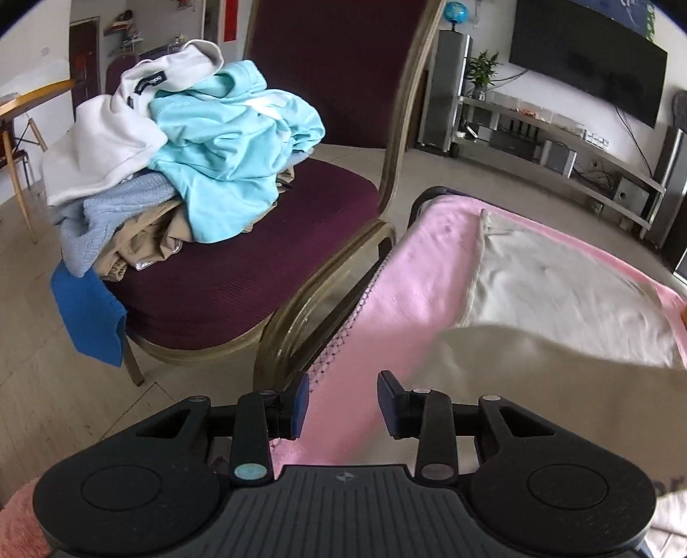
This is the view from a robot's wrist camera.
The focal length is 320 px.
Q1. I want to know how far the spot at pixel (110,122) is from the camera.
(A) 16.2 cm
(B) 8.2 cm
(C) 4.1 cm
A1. A

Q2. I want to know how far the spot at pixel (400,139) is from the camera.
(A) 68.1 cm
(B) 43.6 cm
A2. B

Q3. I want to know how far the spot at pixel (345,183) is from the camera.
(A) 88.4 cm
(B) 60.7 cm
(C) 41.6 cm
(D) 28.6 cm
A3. C

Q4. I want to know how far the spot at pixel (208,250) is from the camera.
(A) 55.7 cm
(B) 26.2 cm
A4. B

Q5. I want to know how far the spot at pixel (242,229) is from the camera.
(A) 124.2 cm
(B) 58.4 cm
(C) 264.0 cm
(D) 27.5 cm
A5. D

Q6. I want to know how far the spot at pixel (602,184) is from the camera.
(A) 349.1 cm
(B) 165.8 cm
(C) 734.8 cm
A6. B

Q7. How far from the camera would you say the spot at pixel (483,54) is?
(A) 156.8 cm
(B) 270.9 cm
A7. A

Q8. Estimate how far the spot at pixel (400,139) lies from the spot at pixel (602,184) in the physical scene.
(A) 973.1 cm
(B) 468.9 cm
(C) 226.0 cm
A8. C

